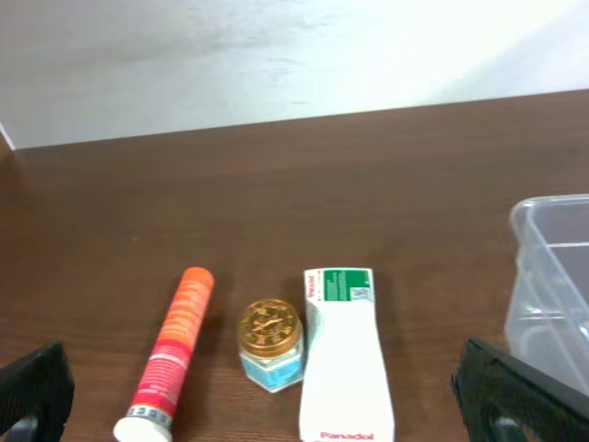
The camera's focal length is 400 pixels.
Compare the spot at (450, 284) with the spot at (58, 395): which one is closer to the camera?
the spot at (58, 395)
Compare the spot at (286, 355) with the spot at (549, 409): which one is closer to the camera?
the spot at (549, 409)
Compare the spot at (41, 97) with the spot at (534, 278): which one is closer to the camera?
the spot at (534, 278)
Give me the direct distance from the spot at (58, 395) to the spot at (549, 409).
3.9 inches
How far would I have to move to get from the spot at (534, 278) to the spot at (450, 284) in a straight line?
4.1 inches
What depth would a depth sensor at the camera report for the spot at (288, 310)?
10.0 inches
